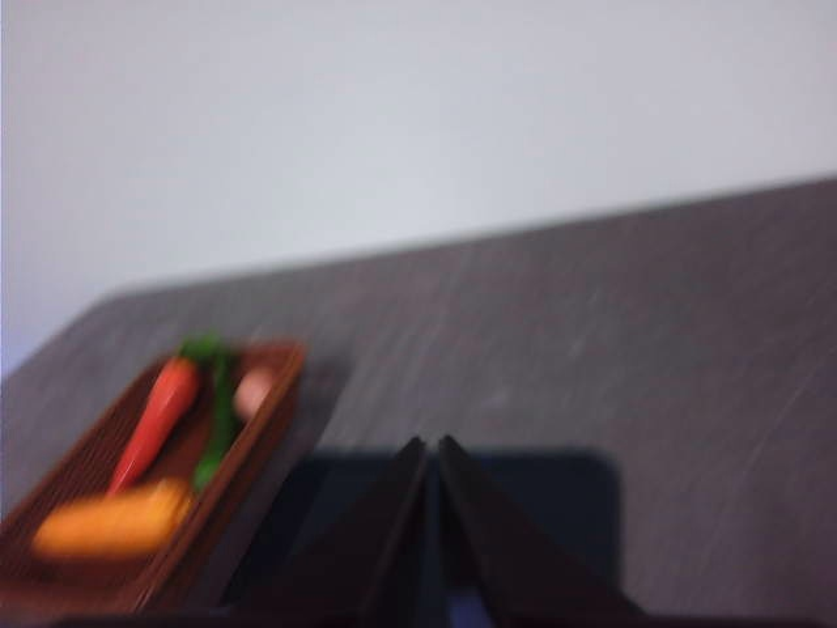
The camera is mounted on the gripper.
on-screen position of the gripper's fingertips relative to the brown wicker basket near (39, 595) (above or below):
above
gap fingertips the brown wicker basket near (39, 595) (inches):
16.3
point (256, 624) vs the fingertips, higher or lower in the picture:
lower
